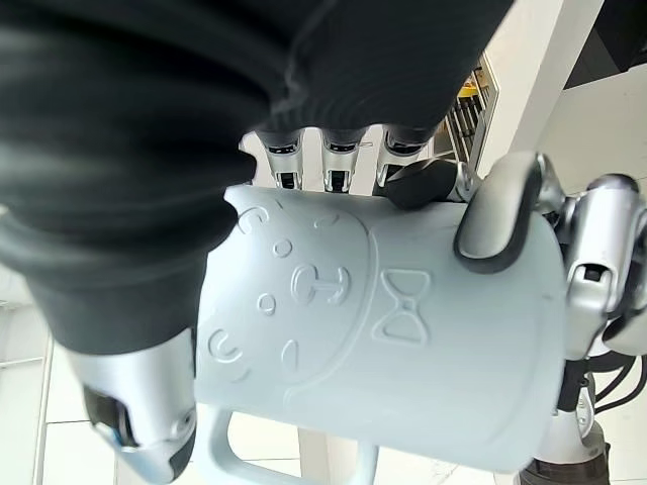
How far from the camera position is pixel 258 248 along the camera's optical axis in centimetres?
12.7

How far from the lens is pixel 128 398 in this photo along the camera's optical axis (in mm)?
74

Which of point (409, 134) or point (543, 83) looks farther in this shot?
point (543, 83)

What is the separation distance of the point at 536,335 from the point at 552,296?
0.015m

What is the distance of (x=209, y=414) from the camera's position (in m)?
0.146

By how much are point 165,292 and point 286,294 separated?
0.190 ft

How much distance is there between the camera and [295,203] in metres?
0.134

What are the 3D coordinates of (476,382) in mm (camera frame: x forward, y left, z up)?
(108, -57, -42)

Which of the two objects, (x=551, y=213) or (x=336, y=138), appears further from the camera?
(x=551, y=213)

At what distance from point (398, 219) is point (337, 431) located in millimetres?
87

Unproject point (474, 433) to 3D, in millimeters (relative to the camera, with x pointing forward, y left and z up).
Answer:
(110, -57, -60)

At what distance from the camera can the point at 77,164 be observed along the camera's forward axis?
0.043 meters

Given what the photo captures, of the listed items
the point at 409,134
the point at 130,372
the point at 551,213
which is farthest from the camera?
the point at 551,213

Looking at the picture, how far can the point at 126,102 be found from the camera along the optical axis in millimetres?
42

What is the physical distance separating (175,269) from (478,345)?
101mm

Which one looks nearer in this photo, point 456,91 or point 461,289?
point 456,91

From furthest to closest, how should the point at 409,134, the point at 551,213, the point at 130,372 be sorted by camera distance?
the point at 551,213 > the point at 409,134 > the point at 130,372

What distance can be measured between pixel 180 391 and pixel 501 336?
103mm

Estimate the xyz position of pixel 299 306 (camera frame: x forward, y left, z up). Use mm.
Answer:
(116, 3, -17)

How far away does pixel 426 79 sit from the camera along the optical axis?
0.069m

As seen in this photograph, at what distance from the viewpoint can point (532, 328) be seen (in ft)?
0.354

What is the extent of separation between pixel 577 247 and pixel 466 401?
107mm

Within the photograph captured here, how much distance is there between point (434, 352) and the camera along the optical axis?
0.112 meters
